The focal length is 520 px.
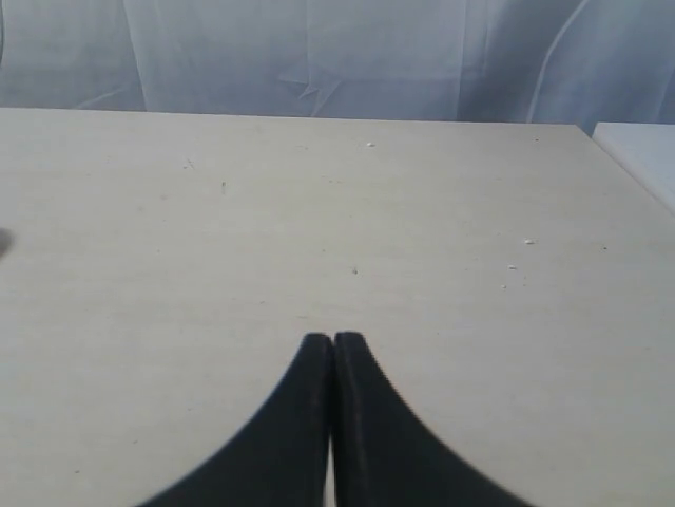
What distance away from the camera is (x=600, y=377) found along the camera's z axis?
33.8 cm

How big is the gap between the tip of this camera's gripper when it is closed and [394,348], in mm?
238

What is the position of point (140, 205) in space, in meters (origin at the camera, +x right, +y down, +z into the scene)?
(-0.180, -0.024, 0.482)

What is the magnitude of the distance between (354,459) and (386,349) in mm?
284

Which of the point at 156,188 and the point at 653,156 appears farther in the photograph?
the point at 653,156

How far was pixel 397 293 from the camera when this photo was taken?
0.396 m

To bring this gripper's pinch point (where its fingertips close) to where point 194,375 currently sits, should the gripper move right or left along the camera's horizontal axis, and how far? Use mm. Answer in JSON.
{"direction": "left", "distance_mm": 88}

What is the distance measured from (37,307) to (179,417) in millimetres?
147

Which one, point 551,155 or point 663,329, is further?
point 551,155

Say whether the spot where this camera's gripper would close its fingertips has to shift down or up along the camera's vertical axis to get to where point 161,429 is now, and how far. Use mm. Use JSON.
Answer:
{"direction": "down", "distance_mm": 79}

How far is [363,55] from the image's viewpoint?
2.414ft

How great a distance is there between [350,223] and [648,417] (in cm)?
26.3

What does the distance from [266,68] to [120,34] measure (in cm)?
19.9

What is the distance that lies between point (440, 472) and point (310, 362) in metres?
0.038

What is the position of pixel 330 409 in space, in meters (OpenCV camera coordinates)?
(-0.001, 0.033, 0.097)

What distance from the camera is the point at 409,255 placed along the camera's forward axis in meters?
0.437

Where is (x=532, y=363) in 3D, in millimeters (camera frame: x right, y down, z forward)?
(129, 87, 345)

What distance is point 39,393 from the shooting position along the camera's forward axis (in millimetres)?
311

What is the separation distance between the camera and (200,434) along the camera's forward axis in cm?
29.2

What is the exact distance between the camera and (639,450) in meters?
0.295

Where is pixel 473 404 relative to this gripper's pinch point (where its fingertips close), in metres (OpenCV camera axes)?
(0.083, 0.072, 0.196)

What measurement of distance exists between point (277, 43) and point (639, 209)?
19.50 inches

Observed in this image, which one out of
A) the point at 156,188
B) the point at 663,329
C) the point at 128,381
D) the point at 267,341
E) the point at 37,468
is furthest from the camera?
the point at 156,188

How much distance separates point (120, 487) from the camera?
26.6 centimetres

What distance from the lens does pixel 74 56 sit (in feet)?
2.403

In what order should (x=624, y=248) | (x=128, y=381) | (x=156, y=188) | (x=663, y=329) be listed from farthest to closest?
1. (x=156, y=188)
2. (x=624, y=248)
3. (x=663, y=329)
4. (x=128, y=381)

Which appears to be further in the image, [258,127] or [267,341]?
[258,127]
